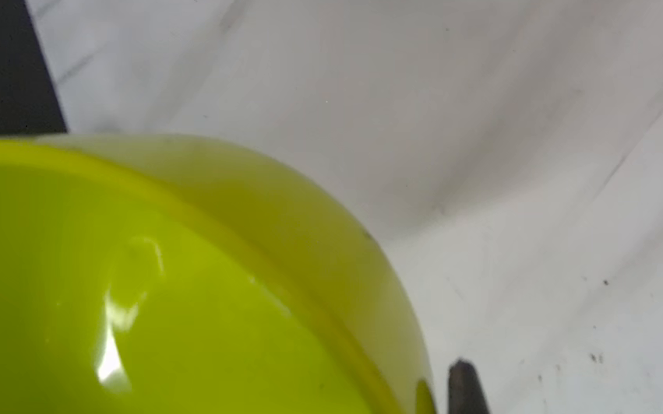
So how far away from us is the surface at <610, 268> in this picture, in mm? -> roughly 159mm
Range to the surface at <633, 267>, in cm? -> roughly 15.6cm
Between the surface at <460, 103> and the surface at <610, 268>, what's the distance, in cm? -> roughly 7.0cm
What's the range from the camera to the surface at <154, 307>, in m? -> roughly 0.143m
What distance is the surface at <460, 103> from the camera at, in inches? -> roughly 6.9in
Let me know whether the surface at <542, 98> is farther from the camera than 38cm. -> no
